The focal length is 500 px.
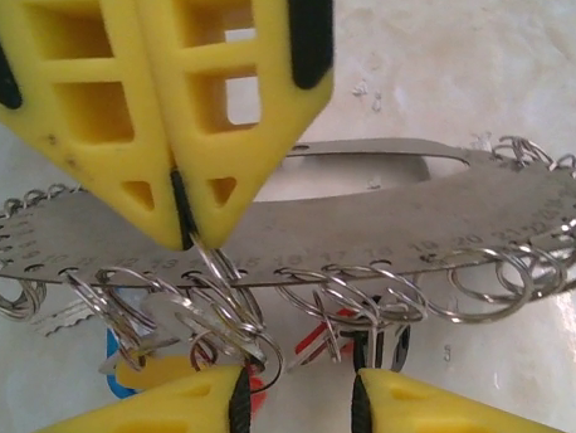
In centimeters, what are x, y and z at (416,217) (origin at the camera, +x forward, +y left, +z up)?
(12.1, -3.2, 0.0)

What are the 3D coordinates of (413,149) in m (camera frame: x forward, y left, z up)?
(0.189, -0.048, 0.026)

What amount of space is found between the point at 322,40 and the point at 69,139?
0.040m

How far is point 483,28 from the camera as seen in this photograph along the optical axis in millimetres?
218

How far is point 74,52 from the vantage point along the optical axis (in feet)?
0.234

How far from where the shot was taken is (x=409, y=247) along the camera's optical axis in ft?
0.342

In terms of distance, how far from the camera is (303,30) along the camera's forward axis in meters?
0.065

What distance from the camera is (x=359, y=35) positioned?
0.747ft

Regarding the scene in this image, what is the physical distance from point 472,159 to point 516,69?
63 millimetres

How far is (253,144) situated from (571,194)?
91 millimetres

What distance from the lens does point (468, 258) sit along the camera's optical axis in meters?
0.097

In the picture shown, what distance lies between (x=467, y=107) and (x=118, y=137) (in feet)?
0.526

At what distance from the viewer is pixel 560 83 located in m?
0.198

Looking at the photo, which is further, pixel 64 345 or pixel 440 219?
pixel 64 345

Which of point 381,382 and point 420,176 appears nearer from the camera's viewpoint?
point 381,382

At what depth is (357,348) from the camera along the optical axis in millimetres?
155

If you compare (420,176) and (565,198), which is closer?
(565,198)

